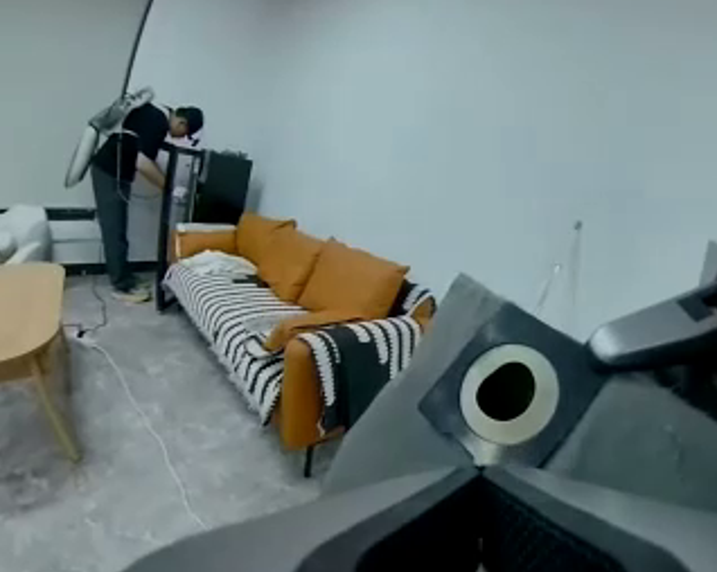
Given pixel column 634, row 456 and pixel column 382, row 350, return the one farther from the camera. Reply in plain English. Of the pair pixel column 634, row 456 and pixel column 382, row 350, the one farther out is pixel column 382, row 350.
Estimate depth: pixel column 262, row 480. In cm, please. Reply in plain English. Pixel column 262, row 480 appears at a camera distance of 116.3cm.
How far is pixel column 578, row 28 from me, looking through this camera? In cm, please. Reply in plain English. From where the picture was taken, pixel column 578, row 28 is about 97.4cm away.
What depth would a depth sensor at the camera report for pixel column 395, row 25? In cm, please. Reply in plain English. From the look of it, pixel column 395, row 25 is 170.9cm from the camera.
